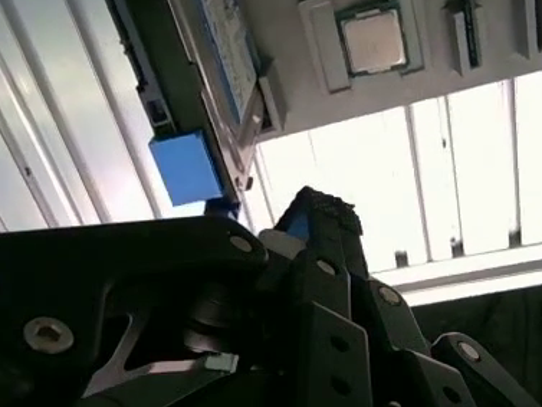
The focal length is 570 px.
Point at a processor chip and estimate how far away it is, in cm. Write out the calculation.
Position in the image: (371, 33)
Opposite edges: (367, 12), (380, 71)
Size in pixels = √((380 - 367)² + (71 - 12)²) = 60 px
Actual size ≈ 3.3 cm
Distance from the camera = focal length × actual size / size in pixels = 570 × 3.3 / 60 = 31.4 cm
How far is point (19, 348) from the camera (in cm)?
6.9
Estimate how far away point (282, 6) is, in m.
0.319
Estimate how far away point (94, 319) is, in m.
0.078
